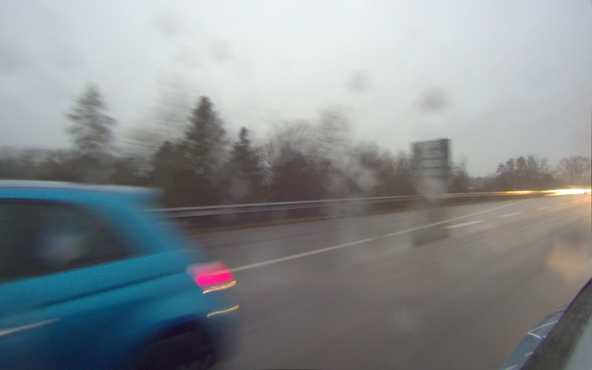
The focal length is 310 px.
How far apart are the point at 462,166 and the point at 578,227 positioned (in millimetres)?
22353

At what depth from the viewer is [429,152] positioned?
23.3 metres

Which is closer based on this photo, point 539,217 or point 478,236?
point 478,236

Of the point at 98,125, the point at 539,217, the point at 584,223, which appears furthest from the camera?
the point at 98,125

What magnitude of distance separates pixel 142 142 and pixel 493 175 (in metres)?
45.1

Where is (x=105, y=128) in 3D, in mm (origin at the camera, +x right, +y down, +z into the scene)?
(-22460, -6122, 36908)

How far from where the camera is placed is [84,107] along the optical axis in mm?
36861

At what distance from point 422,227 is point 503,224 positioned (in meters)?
3.66

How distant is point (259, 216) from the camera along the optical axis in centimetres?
1535

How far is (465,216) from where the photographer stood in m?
13.5

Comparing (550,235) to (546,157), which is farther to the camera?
(546,157)

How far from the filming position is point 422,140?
23.7m

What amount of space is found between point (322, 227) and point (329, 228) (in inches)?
15.2

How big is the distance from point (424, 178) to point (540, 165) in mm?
52277

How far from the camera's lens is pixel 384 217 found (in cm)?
1262

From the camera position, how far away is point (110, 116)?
38.9m

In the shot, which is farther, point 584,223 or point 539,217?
point 539,217

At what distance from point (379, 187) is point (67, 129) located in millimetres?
37452

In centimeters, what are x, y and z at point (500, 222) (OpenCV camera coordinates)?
(769, 146, 1126)

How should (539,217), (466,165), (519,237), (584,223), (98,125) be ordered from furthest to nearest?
1. (98,125)
2. (466,165)
3. (539,217)
4. (584,223)
5. (519,237)

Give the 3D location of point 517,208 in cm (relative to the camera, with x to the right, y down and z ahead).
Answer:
(1300, 150, 1768)

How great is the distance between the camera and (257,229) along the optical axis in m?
9.60

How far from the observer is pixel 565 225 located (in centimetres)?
1056
